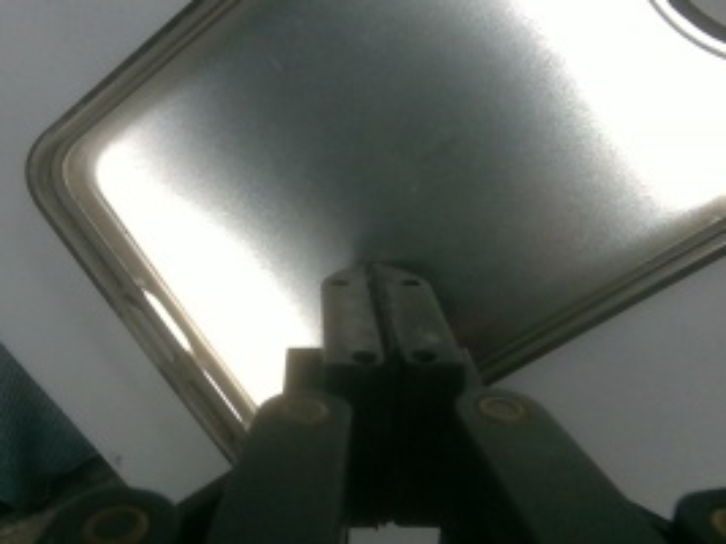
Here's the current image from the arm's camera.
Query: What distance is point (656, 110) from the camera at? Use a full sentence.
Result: Relative to the camera, point (656, 110) sits at a depth of 10.0 cm.
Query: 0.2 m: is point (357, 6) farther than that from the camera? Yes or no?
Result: no
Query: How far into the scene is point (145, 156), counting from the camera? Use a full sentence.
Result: The distance from the camera to point (145, 156) is 10.8 cm.
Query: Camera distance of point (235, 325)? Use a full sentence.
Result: Along the camera's viewing axis, point (235, 325) is 11.8 cm out.
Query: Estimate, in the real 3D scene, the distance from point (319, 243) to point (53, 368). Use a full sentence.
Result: Taking depth into account, point (319, 243) and point (53, 368) are 6.2 cm apart.
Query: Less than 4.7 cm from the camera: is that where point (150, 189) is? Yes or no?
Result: no
